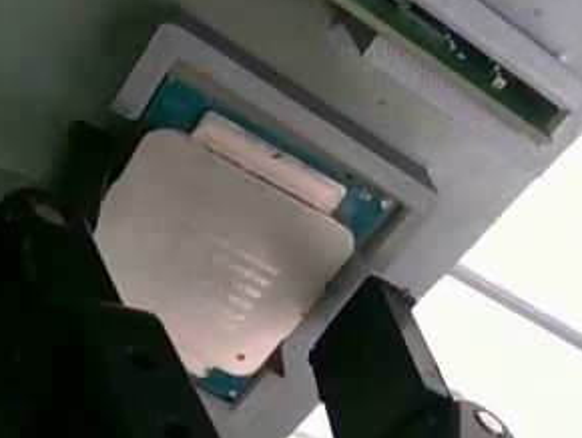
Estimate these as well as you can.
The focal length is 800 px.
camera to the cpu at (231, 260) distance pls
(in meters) Close to 0.143 meters.
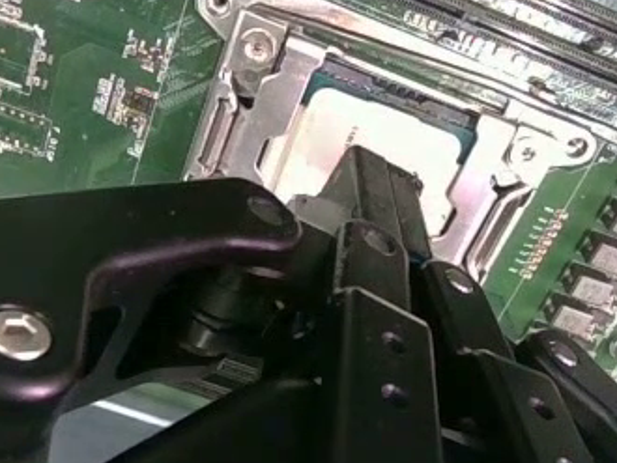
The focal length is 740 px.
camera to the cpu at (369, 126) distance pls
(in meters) Close to 0.179 meters.
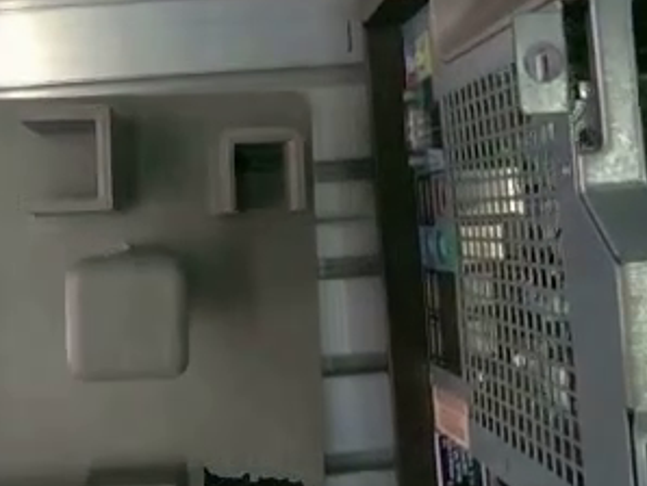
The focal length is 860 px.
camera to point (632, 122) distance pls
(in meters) Close to 0.213 meters.
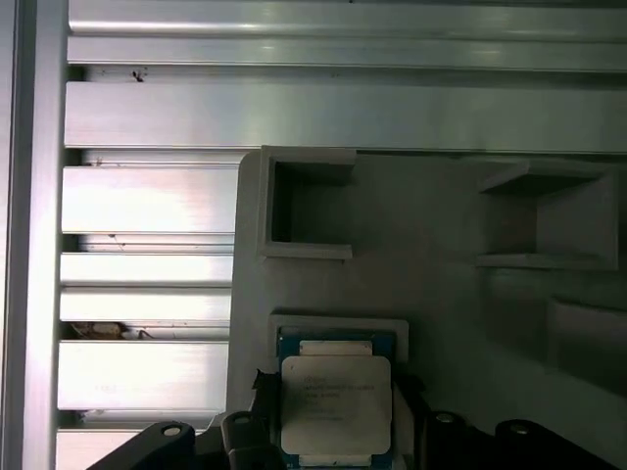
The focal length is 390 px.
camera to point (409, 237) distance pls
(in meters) Close to 0.173 meters.
